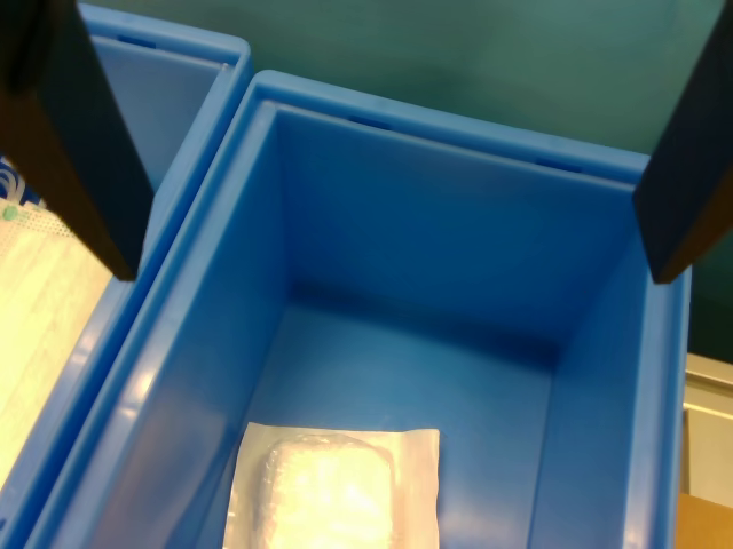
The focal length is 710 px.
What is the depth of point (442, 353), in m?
0.341
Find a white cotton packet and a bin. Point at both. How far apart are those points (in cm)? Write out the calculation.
White cotton packet: at (324, 488), depth ≈ 29.7 cm
Bin: at (385, 265), depth ≈ 31.6 cm
Offset across the image ≈ 9.7 cm
Depth offset = 31.6 - 29.7 = 1.9 cm
Straight-line distance = √(offset across the image² + depth offset²) = √(9.7² + 1.9²) = 9.9 cm
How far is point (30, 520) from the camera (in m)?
0.179
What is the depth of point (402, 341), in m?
0.344
